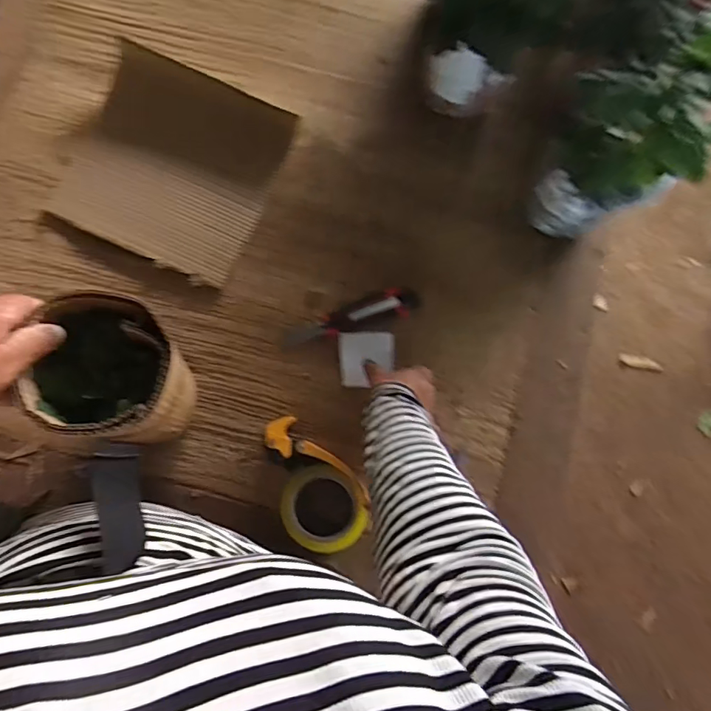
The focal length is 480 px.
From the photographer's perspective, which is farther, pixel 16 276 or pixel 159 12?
pixel 159 12

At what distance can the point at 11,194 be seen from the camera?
66.3 centimetres

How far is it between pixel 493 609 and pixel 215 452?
444mm

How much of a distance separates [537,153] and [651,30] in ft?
0.682

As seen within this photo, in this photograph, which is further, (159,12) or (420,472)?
(159,12)

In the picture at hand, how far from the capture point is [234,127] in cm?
69.2

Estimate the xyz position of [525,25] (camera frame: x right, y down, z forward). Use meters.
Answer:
(0.185, -0.372, 0.618)

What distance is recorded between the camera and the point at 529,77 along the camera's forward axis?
76.0 cm

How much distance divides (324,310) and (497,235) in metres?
0.284

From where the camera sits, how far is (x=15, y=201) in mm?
662

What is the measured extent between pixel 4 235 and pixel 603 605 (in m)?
1.662

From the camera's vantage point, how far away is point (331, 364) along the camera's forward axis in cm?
69.1

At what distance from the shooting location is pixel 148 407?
12.94 inches

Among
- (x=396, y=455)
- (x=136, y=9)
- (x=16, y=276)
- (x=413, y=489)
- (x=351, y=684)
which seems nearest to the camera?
(x=351, y=684)

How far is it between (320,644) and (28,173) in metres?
0.782

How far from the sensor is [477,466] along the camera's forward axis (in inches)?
27.32

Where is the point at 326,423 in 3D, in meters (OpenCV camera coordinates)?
(-0.045, 0.099, 0.687)

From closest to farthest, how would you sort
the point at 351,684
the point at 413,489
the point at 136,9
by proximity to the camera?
1. the point at 351,684
2. the point at 413,489
3. the point at 136,9

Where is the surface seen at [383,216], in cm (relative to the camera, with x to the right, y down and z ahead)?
(3.5, -20.3, 75.3)

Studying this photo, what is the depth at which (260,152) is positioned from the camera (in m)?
0.703

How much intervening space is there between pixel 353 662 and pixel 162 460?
513mm

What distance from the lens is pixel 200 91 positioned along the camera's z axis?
0.675 meters

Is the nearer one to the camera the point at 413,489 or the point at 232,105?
the point at 413,489
